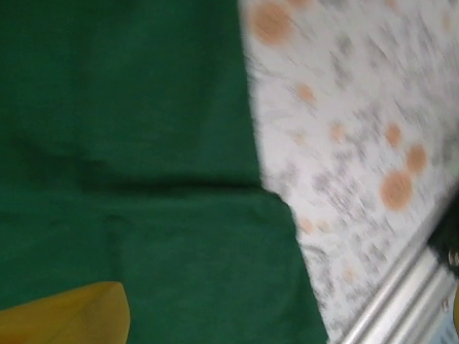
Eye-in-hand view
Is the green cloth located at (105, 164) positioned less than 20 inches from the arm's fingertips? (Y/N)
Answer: Y
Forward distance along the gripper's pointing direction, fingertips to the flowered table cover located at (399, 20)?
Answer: 35.2 centimetres
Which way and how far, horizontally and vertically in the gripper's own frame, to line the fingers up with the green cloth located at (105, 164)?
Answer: left 12.6 centimetres / down 5.8 centimetres
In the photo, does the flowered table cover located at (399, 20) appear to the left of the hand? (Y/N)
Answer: N
